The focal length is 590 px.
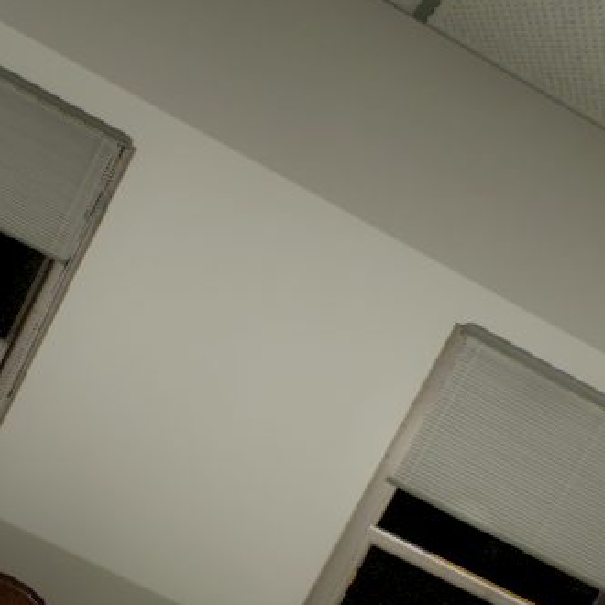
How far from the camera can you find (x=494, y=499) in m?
2.29

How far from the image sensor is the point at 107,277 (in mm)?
2092

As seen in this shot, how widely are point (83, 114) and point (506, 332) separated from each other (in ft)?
5.67

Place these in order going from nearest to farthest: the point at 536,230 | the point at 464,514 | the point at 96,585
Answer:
the point at 96,585, the point at 464,514, the point at 536,230

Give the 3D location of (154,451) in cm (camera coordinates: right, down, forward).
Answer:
(-55, 56, 208)

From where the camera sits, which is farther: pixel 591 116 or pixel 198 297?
pixel 591 116

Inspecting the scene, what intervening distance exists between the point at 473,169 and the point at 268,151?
758mm

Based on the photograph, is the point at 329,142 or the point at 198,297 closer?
the point at 198,297

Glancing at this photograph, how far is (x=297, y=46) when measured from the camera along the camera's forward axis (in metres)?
2.30

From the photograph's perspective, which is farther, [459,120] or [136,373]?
[459,120]

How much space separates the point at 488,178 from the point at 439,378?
0.75 meters

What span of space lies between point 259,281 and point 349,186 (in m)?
0.47

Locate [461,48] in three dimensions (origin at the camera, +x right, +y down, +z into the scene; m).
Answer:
(0.53, -0.87, 2.42)

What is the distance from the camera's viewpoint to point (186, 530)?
6.83 feet

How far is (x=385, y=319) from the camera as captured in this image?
2.30 metres

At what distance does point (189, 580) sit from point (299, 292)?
117cm

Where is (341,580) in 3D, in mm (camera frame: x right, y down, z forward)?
(159, 1138, 2299)

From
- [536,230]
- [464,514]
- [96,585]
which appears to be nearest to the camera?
[96,585]

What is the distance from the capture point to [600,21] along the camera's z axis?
2.04 metres

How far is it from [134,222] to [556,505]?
1915 millimetres

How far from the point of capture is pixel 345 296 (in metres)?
2.27

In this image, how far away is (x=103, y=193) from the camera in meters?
2.07

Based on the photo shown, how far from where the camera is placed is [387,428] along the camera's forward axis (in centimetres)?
227
